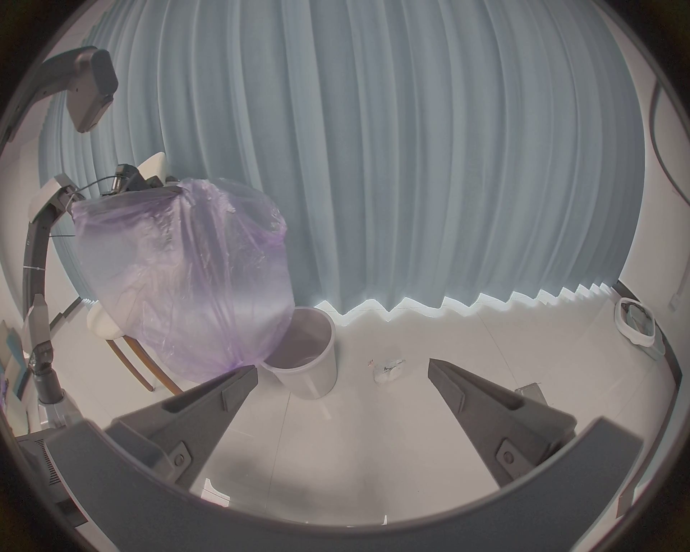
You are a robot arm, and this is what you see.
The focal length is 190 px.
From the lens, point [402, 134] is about 448 mm away.
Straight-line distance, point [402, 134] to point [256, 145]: 446 mm.
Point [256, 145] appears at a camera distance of 471 mm.
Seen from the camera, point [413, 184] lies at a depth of 539 mm.
